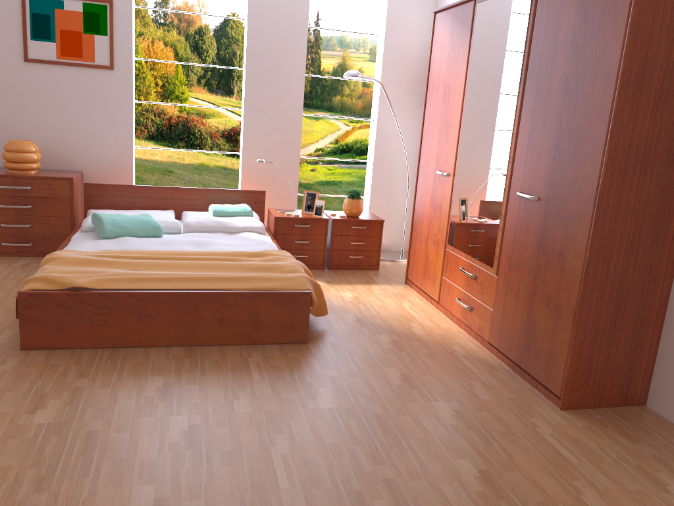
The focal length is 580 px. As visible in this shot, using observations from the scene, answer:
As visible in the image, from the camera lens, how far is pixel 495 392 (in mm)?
2789

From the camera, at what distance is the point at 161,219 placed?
4303mm

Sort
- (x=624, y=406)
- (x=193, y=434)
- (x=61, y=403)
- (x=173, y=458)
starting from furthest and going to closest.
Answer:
(x=624, y=406) → (x=61, y=403) → (x=193, y=434) → (x=173, y=458)

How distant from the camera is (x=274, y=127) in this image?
5060mm

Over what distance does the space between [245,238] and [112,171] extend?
1.44m

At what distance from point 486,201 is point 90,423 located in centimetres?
231

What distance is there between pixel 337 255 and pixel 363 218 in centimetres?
37

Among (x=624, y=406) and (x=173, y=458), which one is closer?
(x=173, y=458)

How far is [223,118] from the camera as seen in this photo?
6.94 m

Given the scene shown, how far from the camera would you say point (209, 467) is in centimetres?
204

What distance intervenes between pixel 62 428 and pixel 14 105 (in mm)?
3296

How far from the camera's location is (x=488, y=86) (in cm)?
334

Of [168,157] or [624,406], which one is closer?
[624,406]

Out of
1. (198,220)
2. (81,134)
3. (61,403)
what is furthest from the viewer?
(81,134)

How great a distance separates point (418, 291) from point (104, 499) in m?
2.84

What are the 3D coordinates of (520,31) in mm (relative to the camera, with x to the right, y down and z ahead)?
(954, -1149, 3027)

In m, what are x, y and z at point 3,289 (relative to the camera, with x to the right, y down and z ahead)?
(-2.10, 0.23, 3.67)

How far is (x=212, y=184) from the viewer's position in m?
7.10

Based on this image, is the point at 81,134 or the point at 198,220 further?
the point at 81,134

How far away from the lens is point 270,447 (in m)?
2.18

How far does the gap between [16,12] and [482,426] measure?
4390 mm

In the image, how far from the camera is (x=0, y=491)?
6.01ft

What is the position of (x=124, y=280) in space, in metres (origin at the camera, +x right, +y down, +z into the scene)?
(-1.09, 0.14, 2.99)
